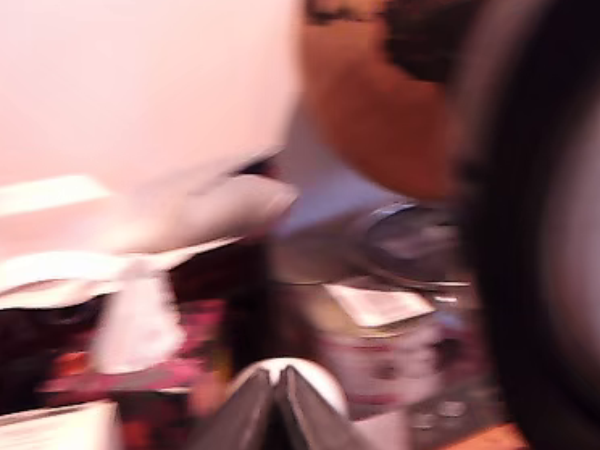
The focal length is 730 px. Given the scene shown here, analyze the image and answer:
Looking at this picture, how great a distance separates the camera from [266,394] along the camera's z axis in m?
0.117

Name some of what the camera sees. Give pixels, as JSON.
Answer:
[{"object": "brown globe", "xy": [399, 28]}]

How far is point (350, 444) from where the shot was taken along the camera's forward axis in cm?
10.0

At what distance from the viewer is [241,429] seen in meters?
0.104

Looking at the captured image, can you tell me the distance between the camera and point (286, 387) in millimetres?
120

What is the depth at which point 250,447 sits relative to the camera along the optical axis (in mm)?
100
